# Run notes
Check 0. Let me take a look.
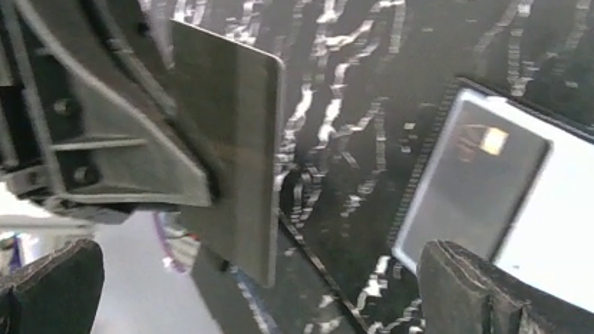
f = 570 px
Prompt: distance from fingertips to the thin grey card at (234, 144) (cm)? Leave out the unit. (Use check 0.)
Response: 4.9

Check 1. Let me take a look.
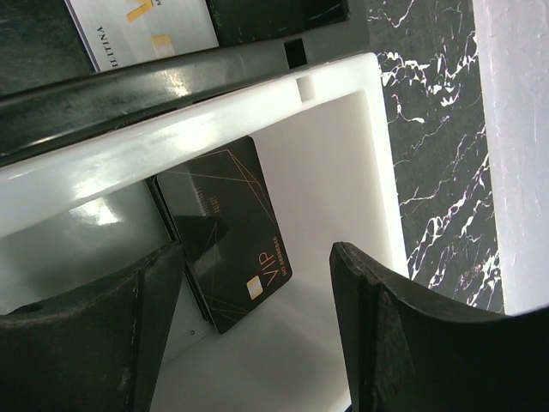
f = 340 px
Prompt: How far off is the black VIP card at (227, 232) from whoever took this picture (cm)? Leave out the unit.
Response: 16.5

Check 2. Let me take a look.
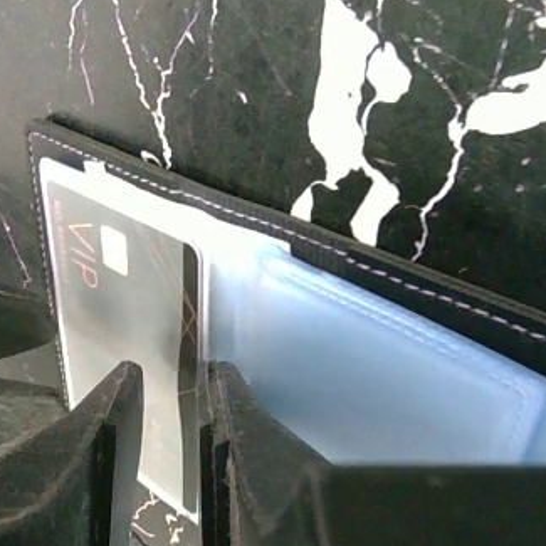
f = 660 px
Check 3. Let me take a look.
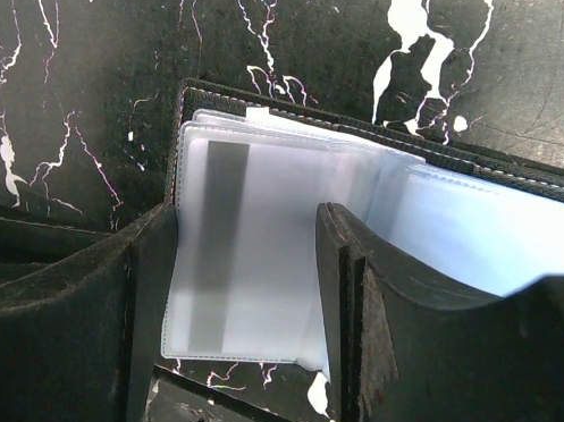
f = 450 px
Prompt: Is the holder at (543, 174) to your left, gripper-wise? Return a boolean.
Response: false

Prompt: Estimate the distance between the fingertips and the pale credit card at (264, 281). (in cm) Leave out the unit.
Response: 3.3

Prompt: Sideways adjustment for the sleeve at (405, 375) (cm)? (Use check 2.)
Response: right by 4.3

